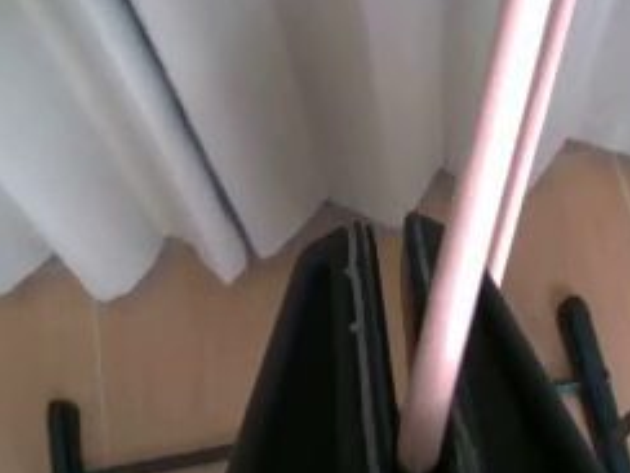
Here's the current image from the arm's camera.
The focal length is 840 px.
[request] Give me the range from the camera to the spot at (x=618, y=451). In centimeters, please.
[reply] 108.4
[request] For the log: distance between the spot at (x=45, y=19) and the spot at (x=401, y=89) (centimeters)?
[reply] 38.9
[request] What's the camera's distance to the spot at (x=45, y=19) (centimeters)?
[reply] 80.5
